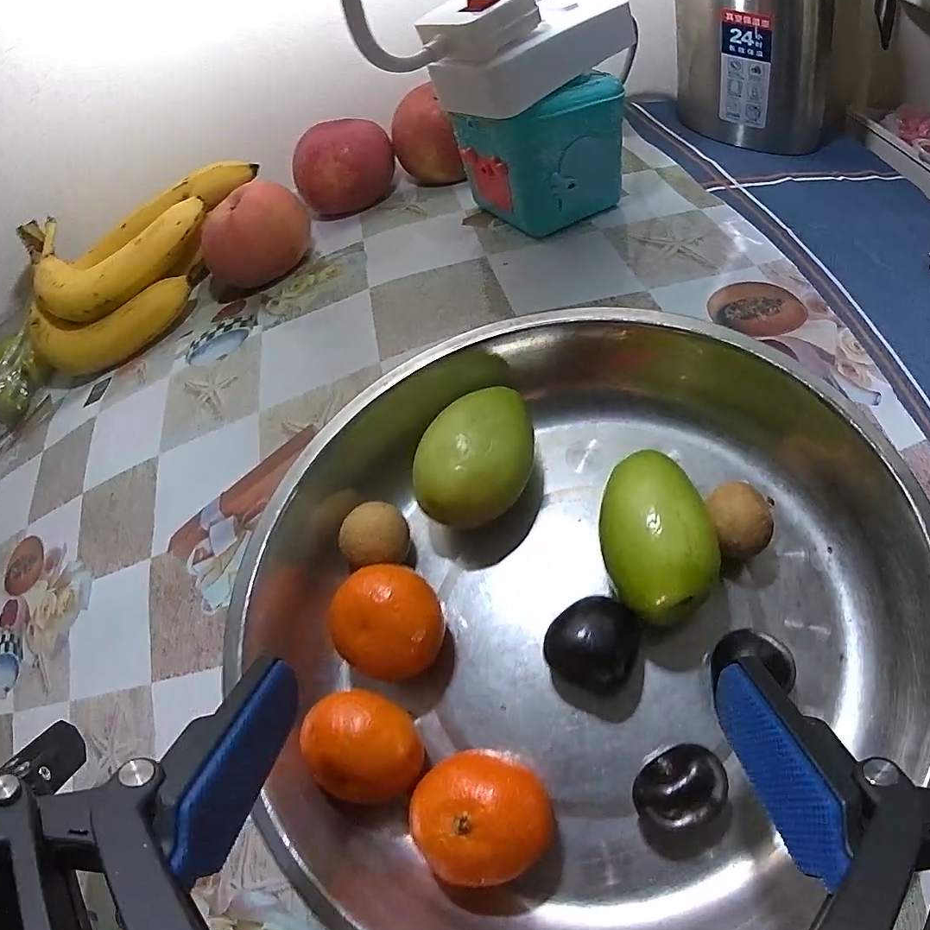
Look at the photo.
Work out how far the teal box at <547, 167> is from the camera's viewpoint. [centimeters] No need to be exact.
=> Somewhere near 22 centimeters.
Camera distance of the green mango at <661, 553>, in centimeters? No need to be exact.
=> I'd estimate 14 centimeters.
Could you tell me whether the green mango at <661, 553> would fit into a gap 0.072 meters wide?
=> yes
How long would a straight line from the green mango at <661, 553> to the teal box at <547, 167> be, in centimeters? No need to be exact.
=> Best guess: 20 centimeters.
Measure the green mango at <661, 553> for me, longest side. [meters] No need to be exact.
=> It's about 0.05 meters long.
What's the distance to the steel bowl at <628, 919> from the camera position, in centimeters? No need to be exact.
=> 12 centimeters, roughly.
